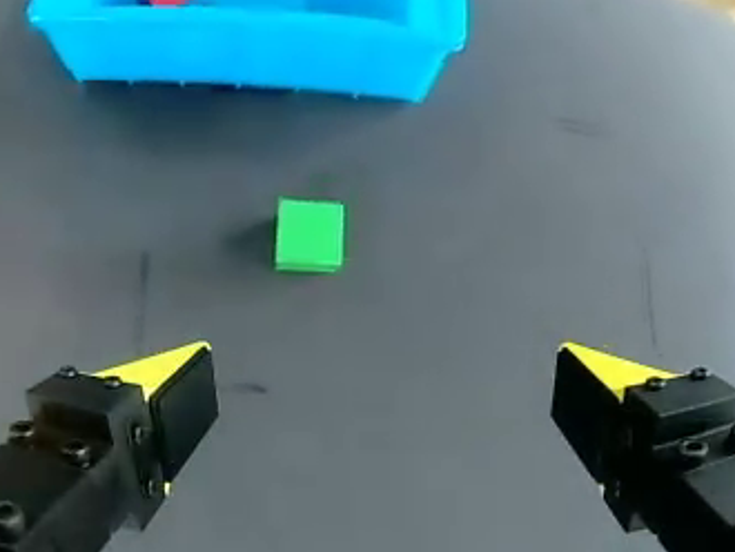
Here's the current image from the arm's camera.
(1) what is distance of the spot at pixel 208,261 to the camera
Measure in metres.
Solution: 0.234 metres
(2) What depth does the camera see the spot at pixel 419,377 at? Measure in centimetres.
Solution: 24.1 centimetres
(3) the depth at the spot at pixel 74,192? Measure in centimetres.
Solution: 22.6 centimetres
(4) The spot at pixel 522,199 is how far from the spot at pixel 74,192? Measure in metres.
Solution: 0.260 metres
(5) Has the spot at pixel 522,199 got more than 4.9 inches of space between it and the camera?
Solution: Yes
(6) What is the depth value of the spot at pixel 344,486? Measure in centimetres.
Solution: 22.6 centimetres
